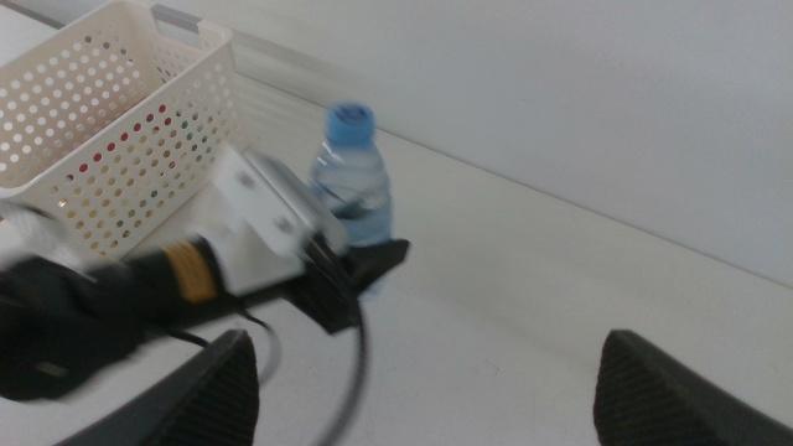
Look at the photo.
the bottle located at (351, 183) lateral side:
left
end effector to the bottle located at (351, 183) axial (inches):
9.5
